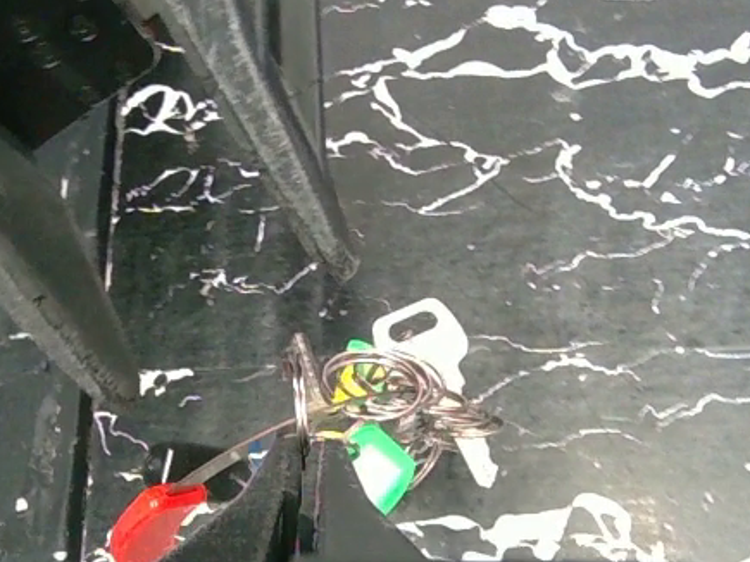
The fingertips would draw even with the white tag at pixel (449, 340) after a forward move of 115 mm.
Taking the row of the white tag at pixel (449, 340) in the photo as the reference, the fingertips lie below it.
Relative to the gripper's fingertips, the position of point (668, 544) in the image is lower.
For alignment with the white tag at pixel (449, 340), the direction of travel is right.
